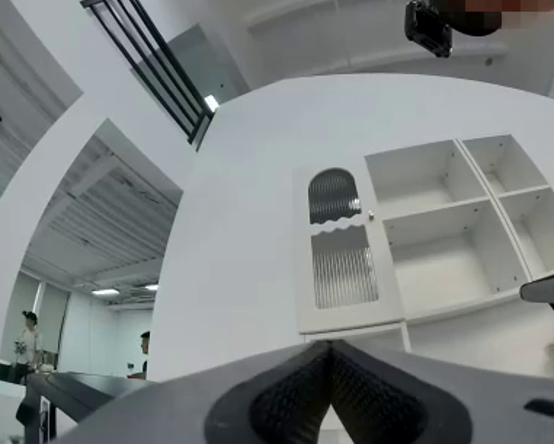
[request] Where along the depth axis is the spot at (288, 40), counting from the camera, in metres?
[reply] 3.669 m
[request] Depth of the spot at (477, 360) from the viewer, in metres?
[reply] 0.482 m
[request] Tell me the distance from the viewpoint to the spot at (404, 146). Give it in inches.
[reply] 30.4 in
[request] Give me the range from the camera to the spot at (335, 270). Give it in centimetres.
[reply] 63.3 cm
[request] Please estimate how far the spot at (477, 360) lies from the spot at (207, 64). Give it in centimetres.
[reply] 542.4 cm
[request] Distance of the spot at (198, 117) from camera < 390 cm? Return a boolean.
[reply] true
